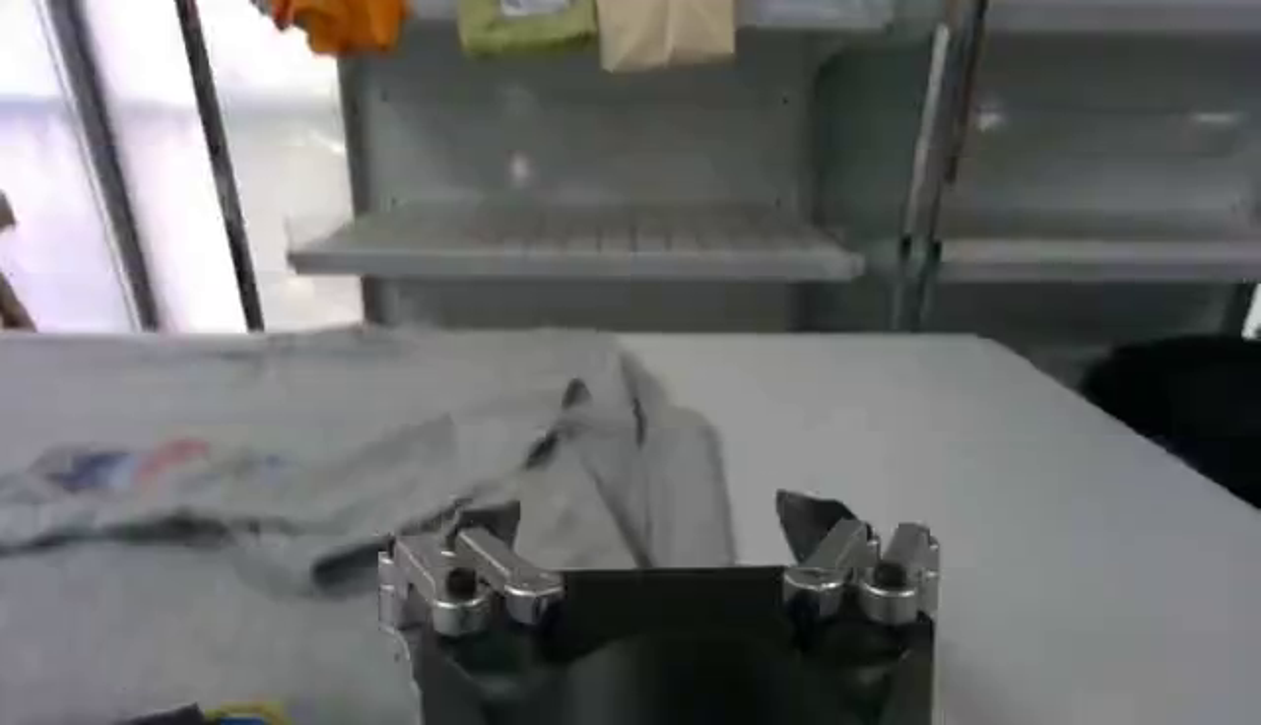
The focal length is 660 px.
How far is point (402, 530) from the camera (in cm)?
27.8
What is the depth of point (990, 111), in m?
1.278
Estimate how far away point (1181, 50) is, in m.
1.228
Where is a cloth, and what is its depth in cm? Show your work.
Pixel: (487, 34)
Endpoints: (460, 28), (596, 28)
Apparent size = 596 - 460 = 136 px
True size ≈ 18.7 cm
Distance = focal length · true size / apparent size = 660 · 18.7 / 136 = 90.8 cm
